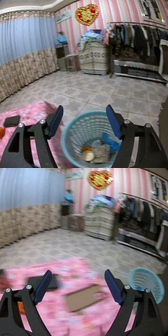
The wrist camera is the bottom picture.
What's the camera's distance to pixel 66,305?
~213 millimeters.

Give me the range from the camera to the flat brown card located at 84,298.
~245 millimeters.

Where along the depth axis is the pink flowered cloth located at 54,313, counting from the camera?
~184 millimeters.

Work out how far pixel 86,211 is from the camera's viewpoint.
~1959 millimeters.

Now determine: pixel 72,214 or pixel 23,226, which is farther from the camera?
Pixel 72,214.

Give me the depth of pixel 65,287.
~279 millimeters.

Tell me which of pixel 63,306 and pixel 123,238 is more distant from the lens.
Pixel 123,238.

